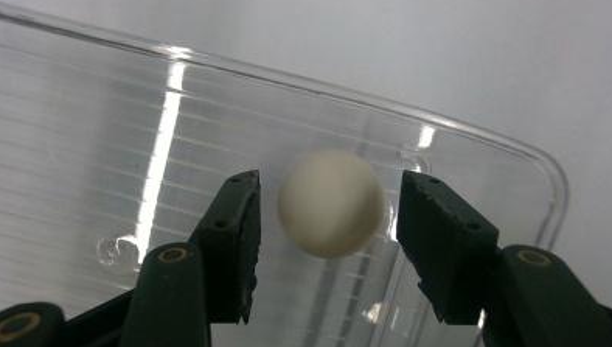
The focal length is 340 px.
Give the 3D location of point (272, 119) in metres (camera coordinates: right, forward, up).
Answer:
(-0.015, 0.151, 0.024)

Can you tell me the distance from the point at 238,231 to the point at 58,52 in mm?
135

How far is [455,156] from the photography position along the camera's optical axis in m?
0.16

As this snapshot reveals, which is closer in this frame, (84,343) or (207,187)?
(84,343)

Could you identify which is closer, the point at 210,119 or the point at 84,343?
the point at 84,343

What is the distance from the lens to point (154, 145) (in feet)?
0.49

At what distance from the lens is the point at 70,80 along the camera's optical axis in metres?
0.15

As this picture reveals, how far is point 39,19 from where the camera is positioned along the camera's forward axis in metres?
0.14

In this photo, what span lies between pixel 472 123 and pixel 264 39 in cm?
10.1

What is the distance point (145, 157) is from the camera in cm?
15.1

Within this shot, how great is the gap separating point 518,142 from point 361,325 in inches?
4.50

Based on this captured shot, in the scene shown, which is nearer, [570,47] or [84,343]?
[84,343]

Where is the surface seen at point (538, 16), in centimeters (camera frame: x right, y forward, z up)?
(10.3, 15.0, 7.0)

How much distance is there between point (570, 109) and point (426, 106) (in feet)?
0.22

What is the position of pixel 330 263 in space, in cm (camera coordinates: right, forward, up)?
(1.1, 16.0, -4.3)

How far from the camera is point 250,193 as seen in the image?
9.2 cm

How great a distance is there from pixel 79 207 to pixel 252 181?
10.5 cm

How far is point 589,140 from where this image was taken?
156 mm

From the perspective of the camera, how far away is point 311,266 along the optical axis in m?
0.16

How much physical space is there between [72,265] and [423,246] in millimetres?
160

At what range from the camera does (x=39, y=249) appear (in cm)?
15.6
